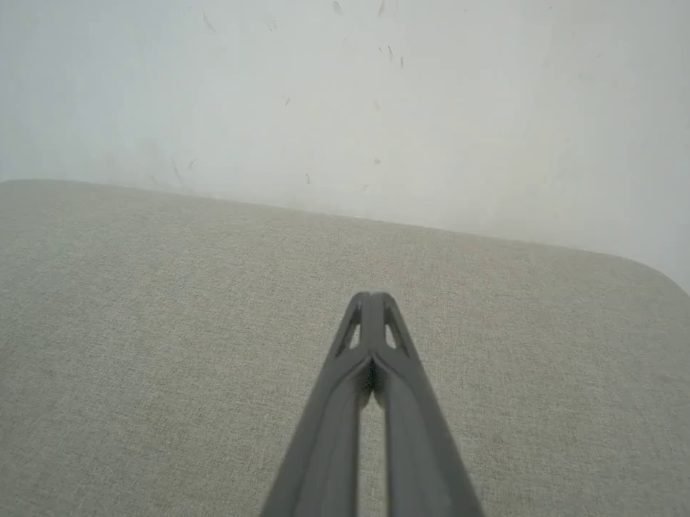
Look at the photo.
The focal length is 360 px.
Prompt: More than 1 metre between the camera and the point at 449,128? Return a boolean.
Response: False

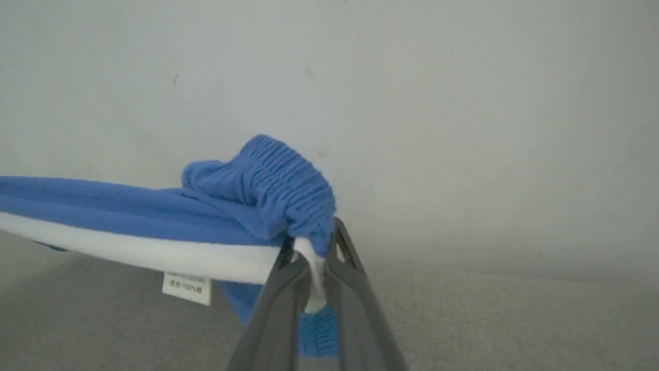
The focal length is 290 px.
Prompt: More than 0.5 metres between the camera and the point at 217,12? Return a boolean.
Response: False

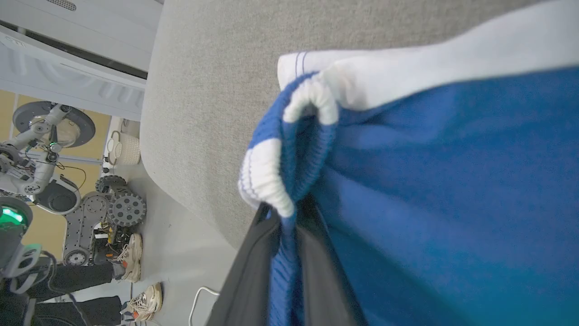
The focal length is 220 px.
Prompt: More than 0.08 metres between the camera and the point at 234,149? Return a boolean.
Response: True

